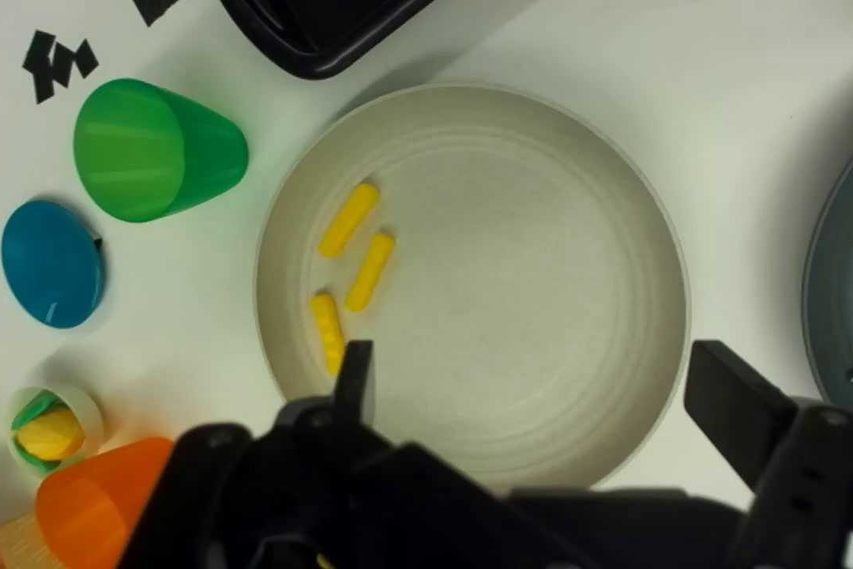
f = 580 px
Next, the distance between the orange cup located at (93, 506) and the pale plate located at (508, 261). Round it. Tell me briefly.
Close to 32 centimeters.
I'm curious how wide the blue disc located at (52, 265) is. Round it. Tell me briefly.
About 10 centimeters, judging by the image.
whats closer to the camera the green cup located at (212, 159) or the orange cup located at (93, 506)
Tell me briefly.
Pretty sure it's the green cup.
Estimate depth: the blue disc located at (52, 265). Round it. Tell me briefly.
44 centimeters from the camera.
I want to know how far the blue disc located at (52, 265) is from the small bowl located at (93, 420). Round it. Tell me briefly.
The distance is about 12 centimeters.
